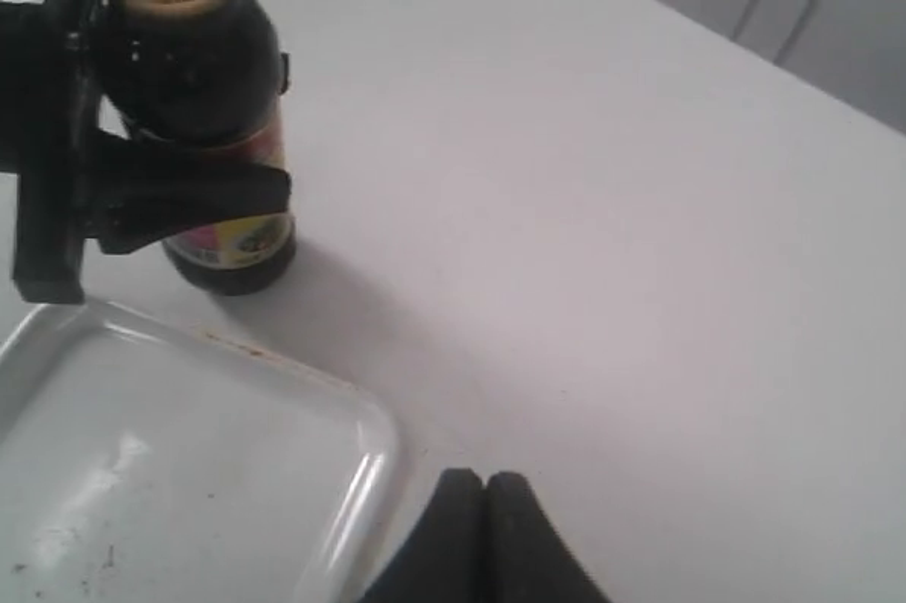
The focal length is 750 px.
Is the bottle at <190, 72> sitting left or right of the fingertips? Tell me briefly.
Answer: In this image, the bottle at <190, 72> sits on the gripper's left.
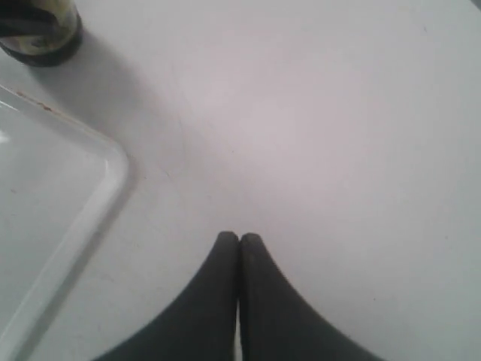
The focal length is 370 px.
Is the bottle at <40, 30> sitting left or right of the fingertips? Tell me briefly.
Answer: In this image, the bottle at <40, 30> sits on the gripper's left.
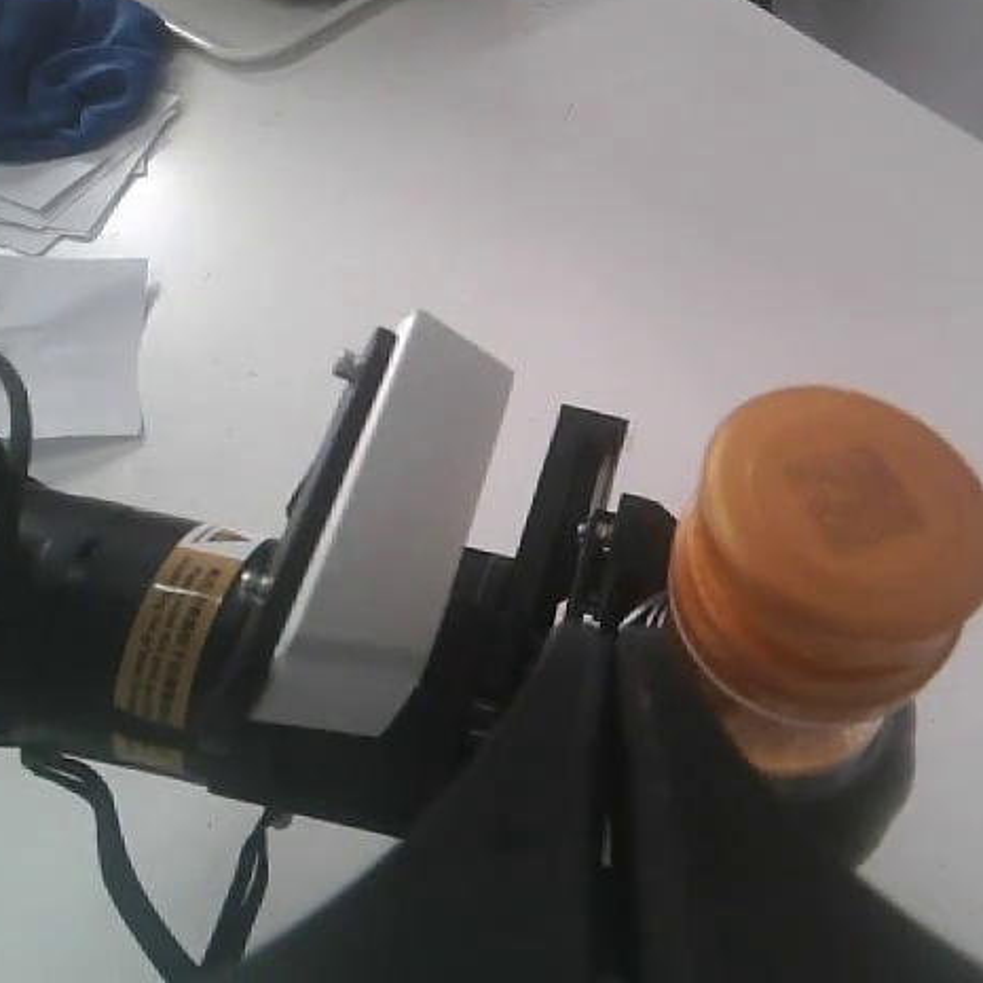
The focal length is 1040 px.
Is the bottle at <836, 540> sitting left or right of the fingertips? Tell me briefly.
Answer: In this image, the bottle at <836, 540> sits on the gripper's right.
